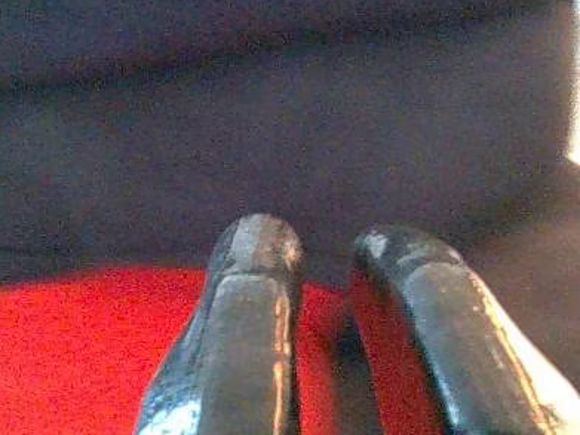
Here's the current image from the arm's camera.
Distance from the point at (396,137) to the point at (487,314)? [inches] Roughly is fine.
19 inches
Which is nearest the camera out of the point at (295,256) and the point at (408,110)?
the point at (295,256)
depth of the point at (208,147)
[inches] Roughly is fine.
22 inches
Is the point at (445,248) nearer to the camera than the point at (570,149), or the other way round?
the point at (445,248)
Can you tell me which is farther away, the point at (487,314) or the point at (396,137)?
the point at (396,137)
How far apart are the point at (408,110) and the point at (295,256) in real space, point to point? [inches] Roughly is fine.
19 inches
